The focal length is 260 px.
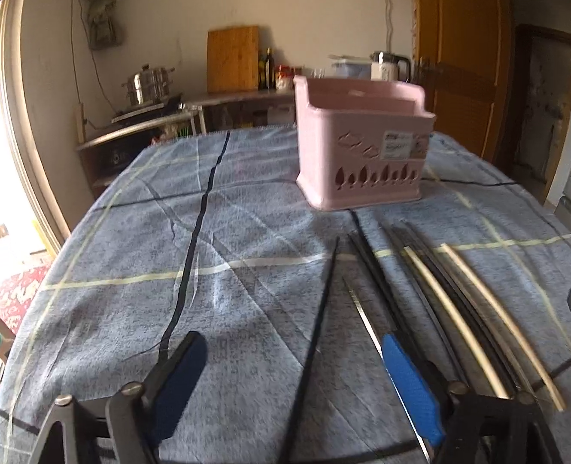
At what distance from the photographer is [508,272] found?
0.621 ft

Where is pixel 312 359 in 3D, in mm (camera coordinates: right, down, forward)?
(16, 77, 147)

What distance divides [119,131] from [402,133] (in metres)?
1.32

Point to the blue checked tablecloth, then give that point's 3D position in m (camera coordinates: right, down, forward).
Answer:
[126, 263], at (-0.159, 0.027, 0.229)

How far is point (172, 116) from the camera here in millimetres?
1078

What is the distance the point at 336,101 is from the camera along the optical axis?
261 mm

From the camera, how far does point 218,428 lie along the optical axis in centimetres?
11.1

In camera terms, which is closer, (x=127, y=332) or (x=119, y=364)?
(x=119, y=364)

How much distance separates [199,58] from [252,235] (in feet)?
5.27

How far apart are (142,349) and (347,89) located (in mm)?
349

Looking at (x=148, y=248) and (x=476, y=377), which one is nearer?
(x=476, y=377)

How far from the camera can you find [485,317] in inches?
6.10

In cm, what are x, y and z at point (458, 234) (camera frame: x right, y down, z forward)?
(18.5, -0.2, 24.1)

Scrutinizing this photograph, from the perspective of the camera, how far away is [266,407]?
4.81 inches

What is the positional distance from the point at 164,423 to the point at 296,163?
1.201ft

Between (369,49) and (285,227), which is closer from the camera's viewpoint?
(285,227)

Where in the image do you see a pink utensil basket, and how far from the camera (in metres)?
(358, 146), 0.253 metres

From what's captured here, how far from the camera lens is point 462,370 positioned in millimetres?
125

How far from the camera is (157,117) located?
1104mm
